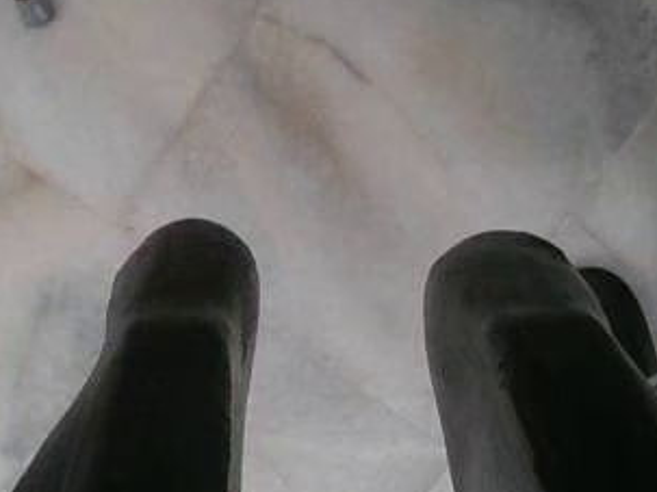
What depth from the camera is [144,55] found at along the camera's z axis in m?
0.673

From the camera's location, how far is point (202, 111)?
66.7 centimetres

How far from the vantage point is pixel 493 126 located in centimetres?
63.9

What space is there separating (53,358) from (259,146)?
231 mm

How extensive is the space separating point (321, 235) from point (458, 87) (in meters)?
0.143

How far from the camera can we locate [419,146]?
2.119 ft

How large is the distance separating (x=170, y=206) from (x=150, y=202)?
1.6 centimetres

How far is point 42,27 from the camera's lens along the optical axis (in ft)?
2.244

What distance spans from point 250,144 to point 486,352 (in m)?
0.595

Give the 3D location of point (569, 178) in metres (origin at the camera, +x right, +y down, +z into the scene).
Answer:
(0.166, -0.046, 0.635)

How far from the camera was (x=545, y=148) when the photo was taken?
63.6 cm

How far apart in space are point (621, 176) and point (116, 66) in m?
0.376

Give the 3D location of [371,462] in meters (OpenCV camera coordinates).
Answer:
(0.031, 0.158, 0.662)

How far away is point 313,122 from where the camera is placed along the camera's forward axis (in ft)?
2.152

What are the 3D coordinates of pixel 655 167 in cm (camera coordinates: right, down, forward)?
(22.3, -5.3, 62.7)

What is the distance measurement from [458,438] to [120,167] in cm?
62.2

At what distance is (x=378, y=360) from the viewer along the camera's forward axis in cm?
65.6

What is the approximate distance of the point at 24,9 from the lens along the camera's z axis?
0.664 meters
